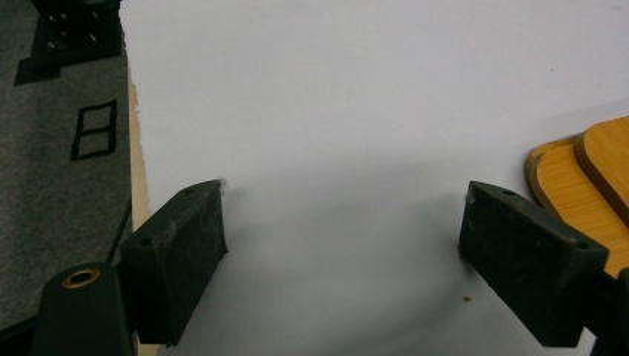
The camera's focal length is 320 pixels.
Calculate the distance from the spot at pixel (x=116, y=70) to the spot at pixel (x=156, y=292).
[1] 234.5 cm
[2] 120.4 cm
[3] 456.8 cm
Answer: 2
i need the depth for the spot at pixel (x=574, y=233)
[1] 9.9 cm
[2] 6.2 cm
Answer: 2
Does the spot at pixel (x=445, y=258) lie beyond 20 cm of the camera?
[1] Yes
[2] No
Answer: 2
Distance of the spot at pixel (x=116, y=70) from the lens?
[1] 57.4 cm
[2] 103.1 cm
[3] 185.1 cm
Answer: 2
